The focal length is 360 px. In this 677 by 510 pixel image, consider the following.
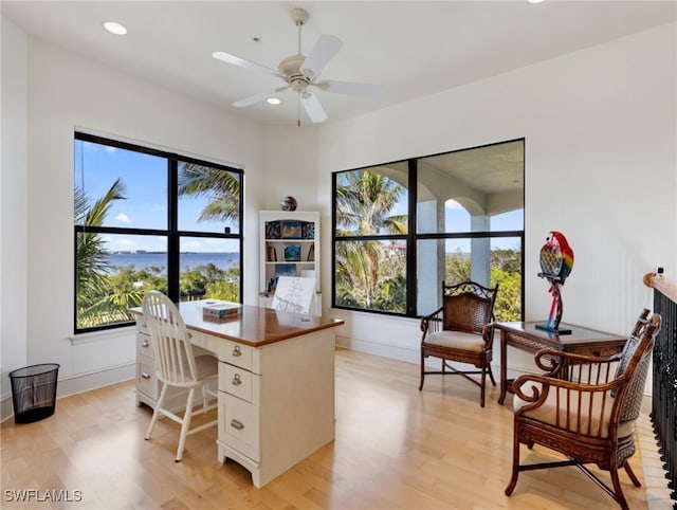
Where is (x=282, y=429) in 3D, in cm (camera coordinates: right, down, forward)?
(-32, 101, 208)

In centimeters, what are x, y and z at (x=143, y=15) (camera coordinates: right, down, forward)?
(-146, -179, 267)

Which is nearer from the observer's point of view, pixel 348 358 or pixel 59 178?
pixel 59 178

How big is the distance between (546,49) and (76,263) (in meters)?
4.62

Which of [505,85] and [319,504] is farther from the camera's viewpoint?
[505,85]

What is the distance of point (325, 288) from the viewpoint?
502 centimetres

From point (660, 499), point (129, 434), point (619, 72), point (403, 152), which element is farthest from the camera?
point (403, 152)

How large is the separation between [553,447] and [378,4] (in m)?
2.98

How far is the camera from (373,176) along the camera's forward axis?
15.1 feet

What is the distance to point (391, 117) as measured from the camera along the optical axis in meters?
4.36

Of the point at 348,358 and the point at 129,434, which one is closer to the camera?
the point at 129,434

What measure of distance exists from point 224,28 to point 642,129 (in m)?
3.43

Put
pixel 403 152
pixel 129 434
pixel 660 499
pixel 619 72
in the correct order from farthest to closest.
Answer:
1. pixel 403 152
2. pixel 619 72
3. pixel 129 434
4. pixel 660 499

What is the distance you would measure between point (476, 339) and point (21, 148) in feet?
13.6

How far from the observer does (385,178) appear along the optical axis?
451 centimetres

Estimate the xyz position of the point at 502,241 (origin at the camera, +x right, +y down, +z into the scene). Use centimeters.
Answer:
(167, -13, 364)

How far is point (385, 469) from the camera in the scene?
2123 mm

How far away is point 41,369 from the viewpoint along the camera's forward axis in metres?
2.88

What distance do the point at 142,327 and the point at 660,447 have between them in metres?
3.66

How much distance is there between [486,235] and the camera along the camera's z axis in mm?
3727

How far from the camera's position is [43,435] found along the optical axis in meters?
2.48

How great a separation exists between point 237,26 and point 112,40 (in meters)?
1.13

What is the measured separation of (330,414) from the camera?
7.83ft
